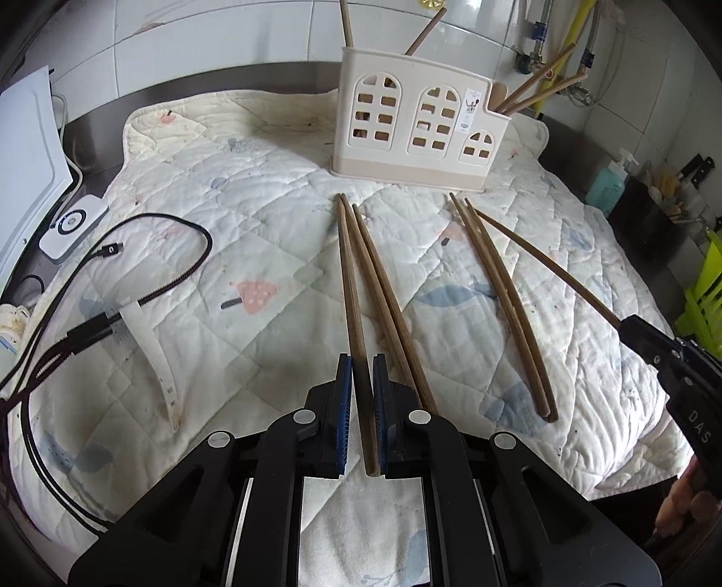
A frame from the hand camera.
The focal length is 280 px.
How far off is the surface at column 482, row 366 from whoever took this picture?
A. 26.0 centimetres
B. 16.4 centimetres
B
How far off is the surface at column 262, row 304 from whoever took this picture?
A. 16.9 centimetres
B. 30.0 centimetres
A
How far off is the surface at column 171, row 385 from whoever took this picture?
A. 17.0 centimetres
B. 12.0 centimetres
B
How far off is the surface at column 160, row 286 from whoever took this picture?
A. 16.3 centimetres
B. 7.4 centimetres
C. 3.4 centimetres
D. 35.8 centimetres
A
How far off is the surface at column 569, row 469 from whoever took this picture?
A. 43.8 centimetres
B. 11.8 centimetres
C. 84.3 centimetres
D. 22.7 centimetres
B
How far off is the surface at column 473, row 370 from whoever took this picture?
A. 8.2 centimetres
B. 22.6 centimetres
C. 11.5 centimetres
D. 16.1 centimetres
D
